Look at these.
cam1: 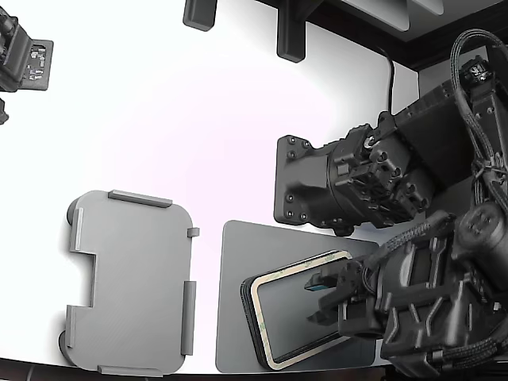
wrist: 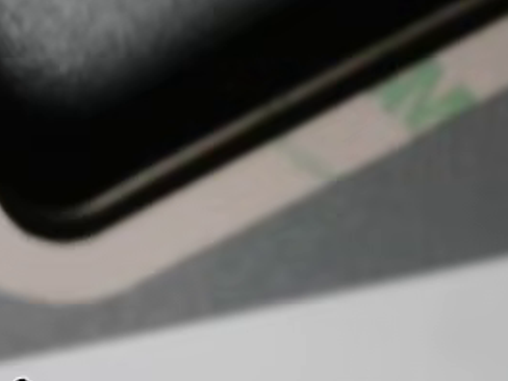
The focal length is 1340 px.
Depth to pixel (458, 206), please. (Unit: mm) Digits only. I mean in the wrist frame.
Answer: 270
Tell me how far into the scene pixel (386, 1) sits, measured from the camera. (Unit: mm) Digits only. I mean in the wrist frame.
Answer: 228
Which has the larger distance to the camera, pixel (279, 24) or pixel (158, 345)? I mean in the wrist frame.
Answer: pixel (158, 345)
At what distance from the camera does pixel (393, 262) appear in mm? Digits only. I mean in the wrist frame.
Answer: 274
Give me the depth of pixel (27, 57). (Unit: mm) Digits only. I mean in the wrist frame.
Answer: 234
